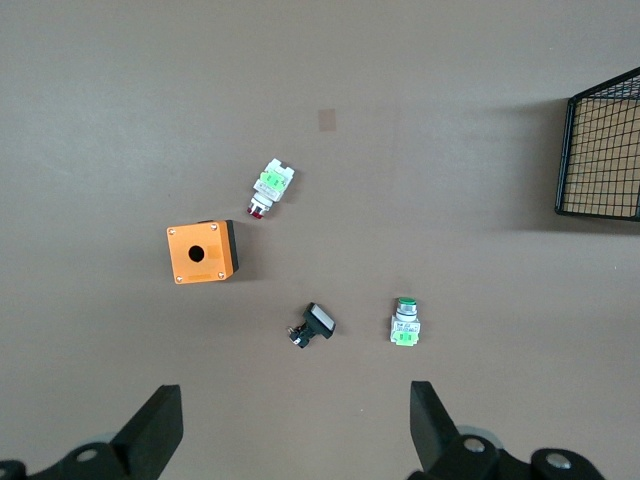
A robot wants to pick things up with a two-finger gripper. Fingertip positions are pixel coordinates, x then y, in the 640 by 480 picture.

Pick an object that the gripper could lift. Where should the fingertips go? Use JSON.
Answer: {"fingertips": [[384, 318], [423, 319]]}

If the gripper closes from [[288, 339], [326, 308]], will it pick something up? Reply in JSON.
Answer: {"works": true}

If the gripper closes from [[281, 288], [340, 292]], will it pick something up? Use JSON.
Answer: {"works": false, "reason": "misses"}

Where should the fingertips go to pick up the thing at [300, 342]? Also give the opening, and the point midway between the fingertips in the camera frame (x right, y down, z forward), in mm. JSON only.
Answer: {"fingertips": [[301, 301], [327, 341]], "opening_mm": 72, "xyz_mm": [-12, 113, 573]}

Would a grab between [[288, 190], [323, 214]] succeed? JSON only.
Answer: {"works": false, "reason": "finger_hits_object"}

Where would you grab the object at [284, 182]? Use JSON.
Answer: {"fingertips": [[253, 179], [287, 201]]}

